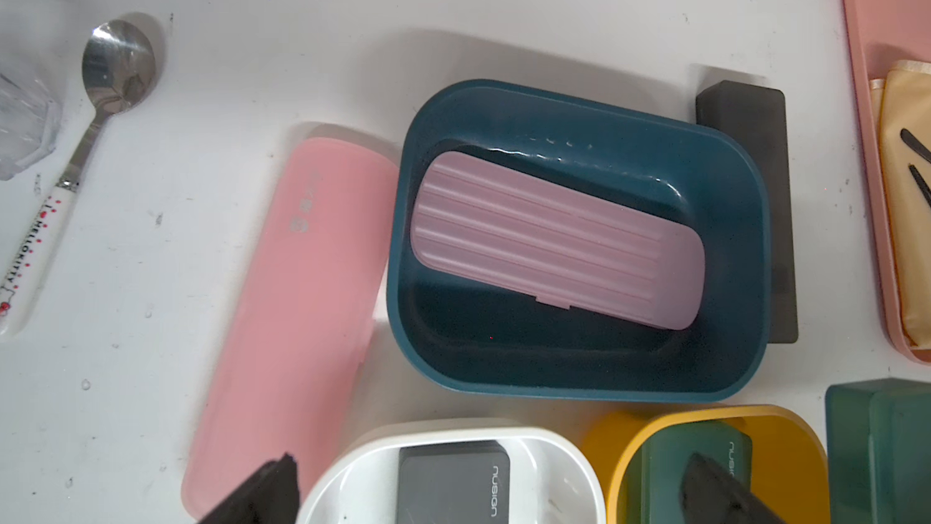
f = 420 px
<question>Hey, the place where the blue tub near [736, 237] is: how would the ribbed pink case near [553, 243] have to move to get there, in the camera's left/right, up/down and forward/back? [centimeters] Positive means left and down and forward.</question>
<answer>[-13.0, -0.4, 1.3]</answer>
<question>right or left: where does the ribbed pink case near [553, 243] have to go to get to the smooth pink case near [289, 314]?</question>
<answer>left</answer>
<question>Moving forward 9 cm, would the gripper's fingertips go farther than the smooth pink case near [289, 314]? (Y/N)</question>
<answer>N</answer>
